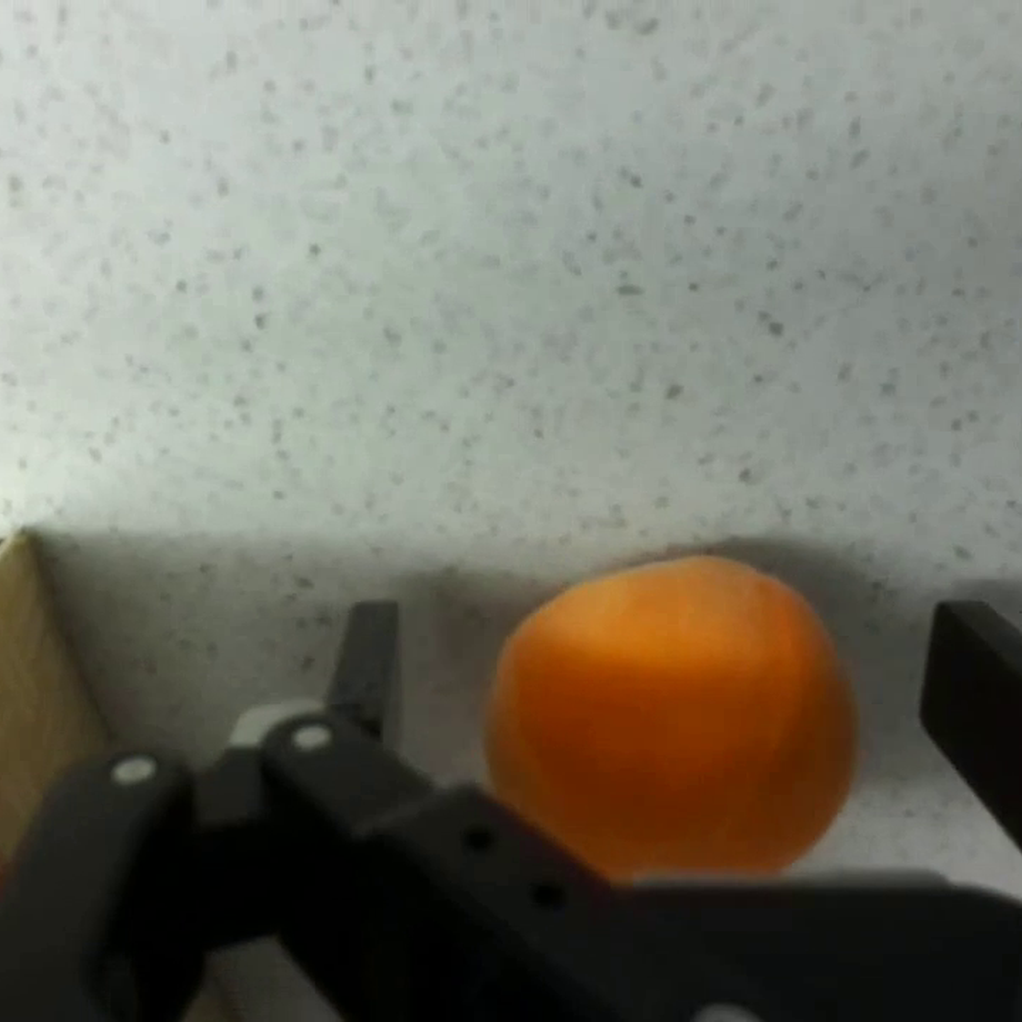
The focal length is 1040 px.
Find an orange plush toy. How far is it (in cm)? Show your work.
Position in the image: (669, 707)
Edges: (489, 722), (853, 711)
Span in the image = sqrt((853 - 489)^2 + (722 - 711)^2) = 364 px
True span: about 5.2 cm
Distance = focal length * true span / span in the image = 1040 * 5.2 / 364 = 14.9 cm
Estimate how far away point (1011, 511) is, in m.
0.164
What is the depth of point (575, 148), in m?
0.144
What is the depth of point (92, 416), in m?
0.171
